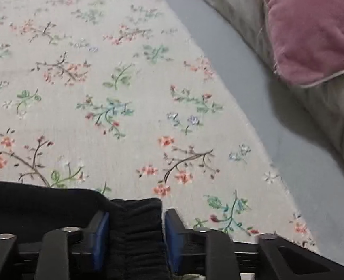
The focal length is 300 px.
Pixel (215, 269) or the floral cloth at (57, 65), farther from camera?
the floral cloth at (57, 65)
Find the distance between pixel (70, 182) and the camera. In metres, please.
~0.176 metres
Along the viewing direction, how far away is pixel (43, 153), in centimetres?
~18.8 centimetres
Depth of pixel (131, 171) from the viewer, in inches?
~7.6 inches
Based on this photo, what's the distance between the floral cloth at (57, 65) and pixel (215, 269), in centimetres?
~24.6 centimetres
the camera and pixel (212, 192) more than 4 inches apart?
yep
